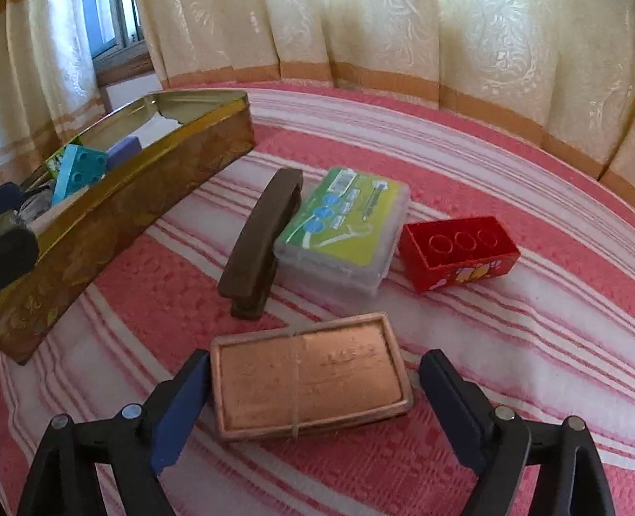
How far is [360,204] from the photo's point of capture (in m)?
0.146

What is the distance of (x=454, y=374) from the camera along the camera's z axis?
8.7cm

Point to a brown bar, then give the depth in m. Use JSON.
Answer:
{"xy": [262, 242], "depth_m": 0.132}

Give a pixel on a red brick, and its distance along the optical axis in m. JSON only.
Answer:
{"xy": [458, 247], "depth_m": 0.133}

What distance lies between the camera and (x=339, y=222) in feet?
0.453

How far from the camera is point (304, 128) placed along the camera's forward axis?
272 millimetres

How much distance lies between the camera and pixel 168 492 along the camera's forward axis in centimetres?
7.6

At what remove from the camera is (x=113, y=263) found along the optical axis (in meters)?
0.160

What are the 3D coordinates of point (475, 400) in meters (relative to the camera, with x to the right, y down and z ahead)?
(0.051, 0.044, 0.072)

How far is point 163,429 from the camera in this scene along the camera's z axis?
62 millimetres

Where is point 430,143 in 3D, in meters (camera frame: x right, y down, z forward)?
(0.112, -0.115, 0.252)

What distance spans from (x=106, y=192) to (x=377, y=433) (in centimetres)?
19.7

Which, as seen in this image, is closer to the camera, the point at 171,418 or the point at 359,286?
the point at 171,418

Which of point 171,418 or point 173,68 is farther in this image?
point 173,68

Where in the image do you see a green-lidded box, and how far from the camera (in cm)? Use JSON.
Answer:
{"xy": [341, 228], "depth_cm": 13.5}

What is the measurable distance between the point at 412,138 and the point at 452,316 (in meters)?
0.197

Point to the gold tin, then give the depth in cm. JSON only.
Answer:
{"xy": [128, 215], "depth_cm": 16.2}

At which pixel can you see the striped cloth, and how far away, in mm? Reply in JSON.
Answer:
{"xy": [546, 326], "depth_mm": 121}

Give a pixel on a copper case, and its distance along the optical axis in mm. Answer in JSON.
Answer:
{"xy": [309, 375], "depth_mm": 97}

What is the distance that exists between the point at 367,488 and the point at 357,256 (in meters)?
0.098

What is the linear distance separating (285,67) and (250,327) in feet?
1.375

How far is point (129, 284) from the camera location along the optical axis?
148mm

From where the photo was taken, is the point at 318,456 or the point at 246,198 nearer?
the point at 318,456
